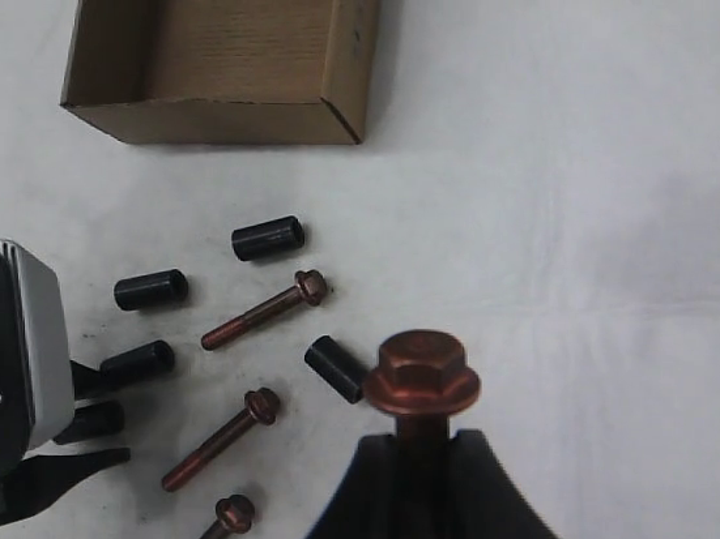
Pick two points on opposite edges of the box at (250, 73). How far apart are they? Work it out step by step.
Actual size ≈ 16.3 cm
Edges: (64, 73), (371, 73)
Size in the image = 371 - 64 = 307 px
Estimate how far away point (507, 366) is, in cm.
31.9
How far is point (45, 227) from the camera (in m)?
0.389
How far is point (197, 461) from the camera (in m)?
0.330
